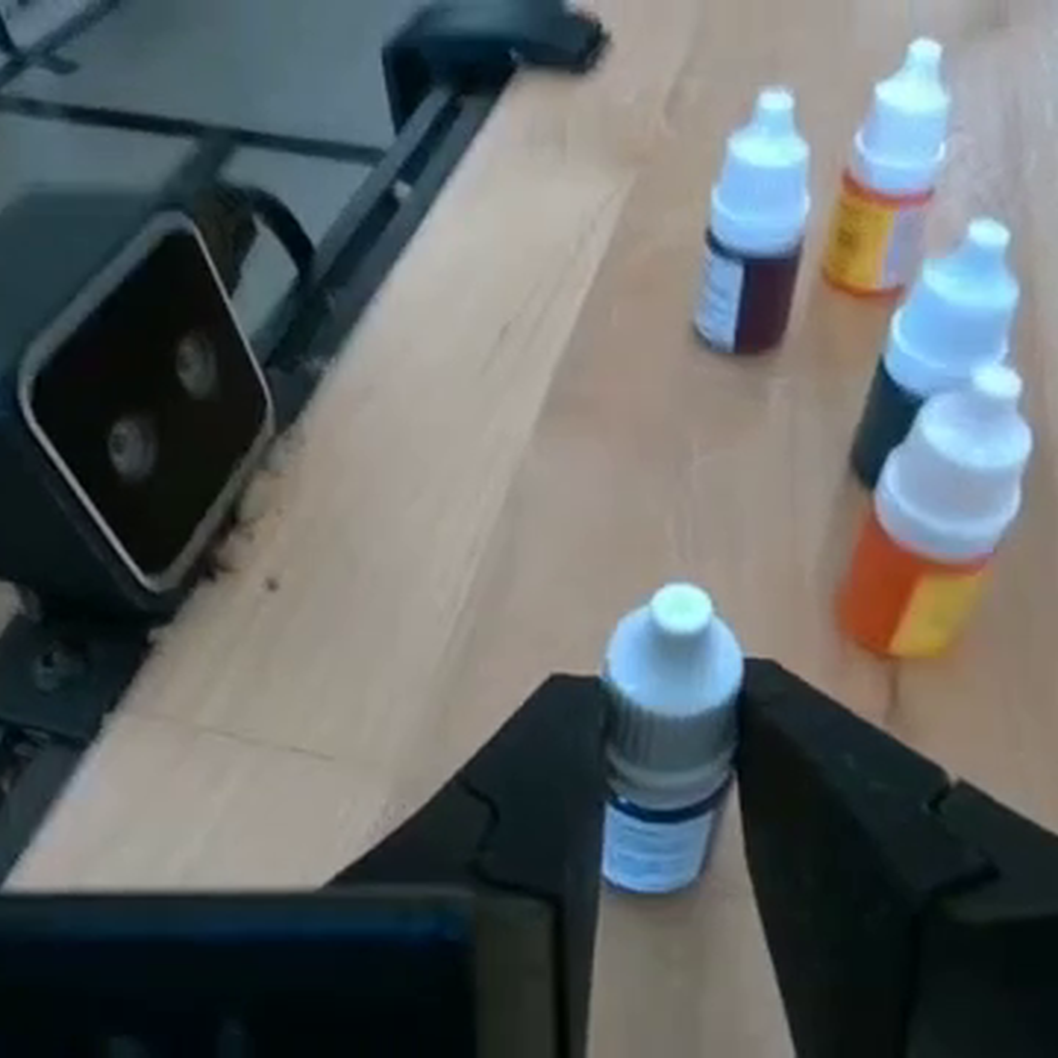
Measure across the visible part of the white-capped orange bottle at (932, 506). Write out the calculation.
True size ≈ 1.7 cm
Edge pixels: (876, 486), (1003, 532)
Size in pixels = sqrt((1003 - 876)^2 + (532 - 486)^2) = 135 px
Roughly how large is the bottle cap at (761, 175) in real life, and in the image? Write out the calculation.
True size ≈ 2.6 cm
Edge pixels: (761, 95), (761, 251)
Size in pixels = 251 - 95 = 156 px
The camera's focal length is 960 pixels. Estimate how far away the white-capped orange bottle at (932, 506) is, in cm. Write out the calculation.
Distance = focal length * true size / size in pixels = 960 * 1.7 / 135 = 12.1 cm
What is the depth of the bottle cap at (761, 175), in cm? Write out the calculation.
Distance = focal length * true size / size in pixels = 960 * 2.6 / 156 = 16.0 cm
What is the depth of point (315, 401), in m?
0.182
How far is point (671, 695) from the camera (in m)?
0.096
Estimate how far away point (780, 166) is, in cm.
16.2
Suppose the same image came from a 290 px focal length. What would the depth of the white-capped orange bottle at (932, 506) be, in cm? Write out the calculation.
Distance = focal length * true size / size in pixels = 290 * 1.7 / 135 = 3.7 cm
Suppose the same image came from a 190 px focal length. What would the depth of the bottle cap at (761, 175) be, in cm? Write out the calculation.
Distance = focal length * true size / size in pixels = 190 * 2.6 / 156 = 3.2 cm
